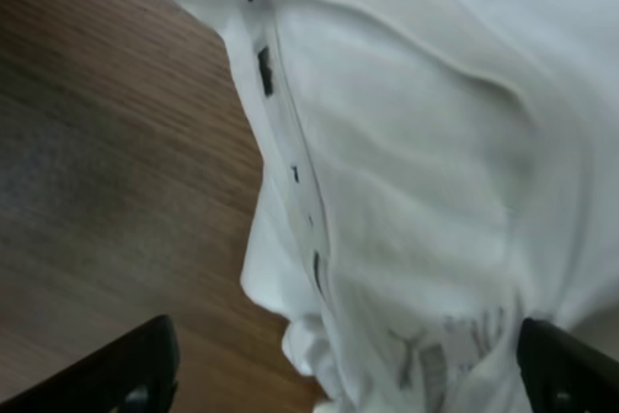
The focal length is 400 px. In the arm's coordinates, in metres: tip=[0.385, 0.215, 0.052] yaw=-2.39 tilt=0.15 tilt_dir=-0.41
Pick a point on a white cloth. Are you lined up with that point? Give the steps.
White cloth: pixel (503, 118)
Spot straight below the gripper: (366, 242)
Error right in the picture ≈ 0.046 m
Error up in the picture ≈ 0.045 m
Picture right, in the arm's axes = (cos(yaw), sin(yaw)) = (cos(-2.39), sin(-2.39)) = (-0.731, -0.683)
Picture up, in the arm's axes = (-sin(yaw), cos(yaw)) = (0.683, -0.731)
Move = error right × picture right + error up × picture up = 0.046 × (-0.731, -0.683) + 0.045 × (0.683, -0.731) = (-0.003, -0.064) m
New position = tip + move = (0.385, 0.215) + (-0.003, -0.064) = (0.382, 0.151) m
Length of the move = √((-0.003)² + (-0.064)²) = 0.064 m
Lined up (within 0.02 m)? 0.064 ≥ 0.02, so no
